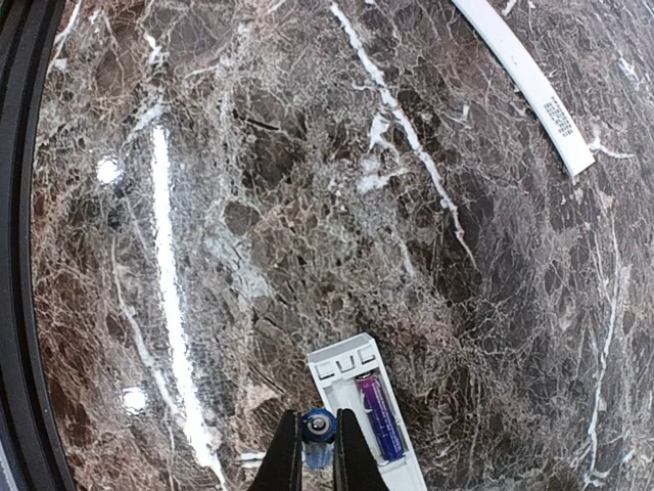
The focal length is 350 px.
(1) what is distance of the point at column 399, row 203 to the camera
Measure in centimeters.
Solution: Approximately 16.9 centimeters.
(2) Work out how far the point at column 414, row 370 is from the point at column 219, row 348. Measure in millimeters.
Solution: It's about 95 millimeters.
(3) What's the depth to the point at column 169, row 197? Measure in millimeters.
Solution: Approximately 162 millimeters.
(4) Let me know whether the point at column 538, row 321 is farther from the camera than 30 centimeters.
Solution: nope
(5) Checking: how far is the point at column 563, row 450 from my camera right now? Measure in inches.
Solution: 6.3 inches.
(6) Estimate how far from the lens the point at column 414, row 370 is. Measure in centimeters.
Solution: It's about 16.0 centimeters away.
